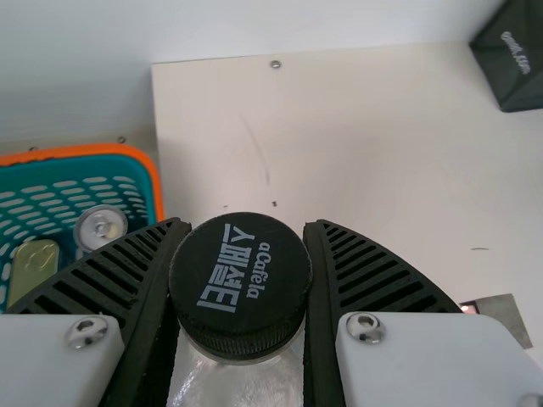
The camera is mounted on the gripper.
Of the spot at x=156, y=117 and the can located at x=101, y=226, which one is farther from the camera? Answer in a sentence. Looking at the can located at x=101, y=226 and the spot at x=156, y=117, the one further back is the spot at x=156, y=117.
Please tell me the depth of the spot at x=467, y=128 as seen from the camera. Answer in a sentence. The camera sees the spot at x=467, y=128 at a depth of 46.1cm.
What's the camera depth reading for the spot at x=92, y=77? Answer in a sentence. The z-distance from the camera to the spot at x=92, y=77 is 44.3cm.
Could you tell me how far apart the spot at x=478, y=86 and the can located at x=101, y=226 really are? Answer in a sentence. The Euclidean distance from the spot at x=478, y=86 to the can located at x=101, y=226 measures 54.7cm.
Next, the distance between the spot at x=241, y=77 and the spot at x=156, y=117. Answer in a sentence. Taking depth into account, the spot at x=241, y=77 and the spot at x=156, y=117 are 12.6cm apart.
The spot at x=467, y=128 to the spot at x=512, y=305, how far? Answer in a sentence. Measured point to point, the spot at x=467, y=128 and the spot at x=512, y=305 are 23.7cm apart.
